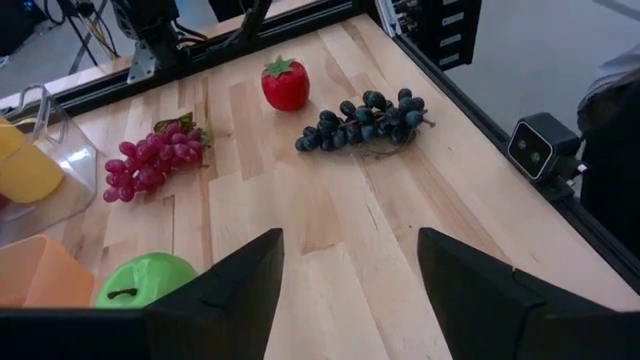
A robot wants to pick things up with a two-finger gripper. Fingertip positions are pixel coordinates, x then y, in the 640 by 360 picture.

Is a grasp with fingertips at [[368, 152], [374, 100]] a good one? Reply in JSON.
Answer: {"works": true}

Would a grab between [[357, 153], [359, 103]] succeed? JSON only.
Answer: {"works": true}

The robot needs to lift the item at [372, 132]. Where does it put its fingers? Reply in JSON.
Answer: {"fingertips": [[361, 104], [367, 150]]}

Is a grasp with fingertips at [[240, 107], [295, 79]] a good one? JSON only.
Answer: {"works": false, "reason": "finger_hits_object"}

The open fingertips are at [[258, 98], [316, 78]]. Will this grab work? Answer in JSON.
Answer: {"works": true}

